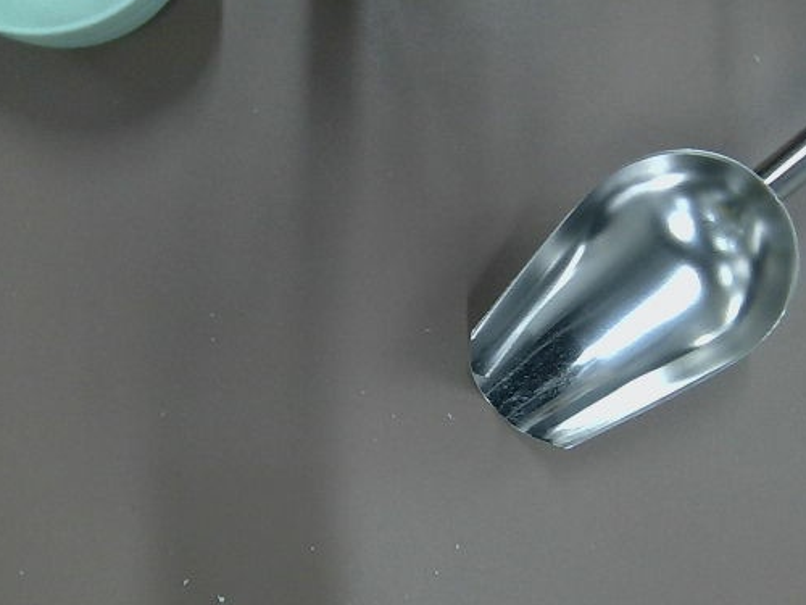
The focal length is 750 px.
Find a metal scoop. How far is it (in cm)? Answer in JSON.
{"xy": [635, 297], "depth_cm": 33.0}
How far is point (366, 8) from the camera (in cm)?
36.1
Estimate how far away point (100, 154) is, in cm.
36.5
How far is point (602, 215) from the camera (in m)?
0.329
